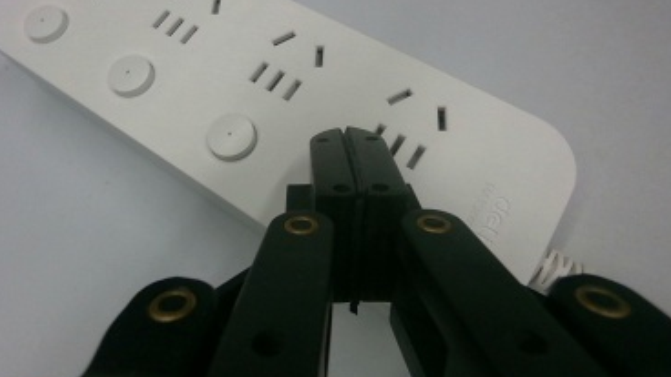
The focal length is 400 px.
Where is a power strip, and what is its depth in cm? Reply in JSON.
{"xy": [219, 71], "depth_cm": 12.5}
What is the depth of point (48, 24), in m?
0.14
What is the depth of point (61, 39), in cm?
13.6
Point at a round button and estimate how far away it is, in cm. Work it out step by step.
Pixel: (232, 139)
Opposite edges: (206, 138), (256, 138)
Span in pixels = 256 - 206 = 50 px
Physical span ≈ 1.5 cm
Distance = focal length · physical span / span in pixels = 400 · 1.5 / 50 = 12.0 cm
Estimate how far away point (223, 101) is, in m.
0.12
